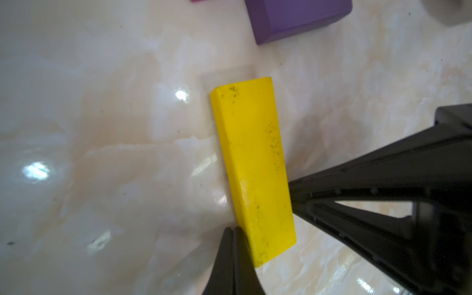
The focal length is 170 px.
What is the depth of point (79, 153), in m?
0.068
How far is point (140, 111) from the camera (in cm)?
7.5
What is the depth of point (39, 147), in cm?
6.4
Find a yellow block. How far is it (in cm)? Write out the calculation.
Position in the image: (253, 162)
Opposite edges: (239, 82), (274, 257)
Size in pixels = sqrt((274 - 239)^2 + (257 - 82)^2) = 178 px
Physical size: about 8.6 cm
Depth = focal length * physical size / size in pixels = 170 * 8.6 / 178 = 8.2 cm
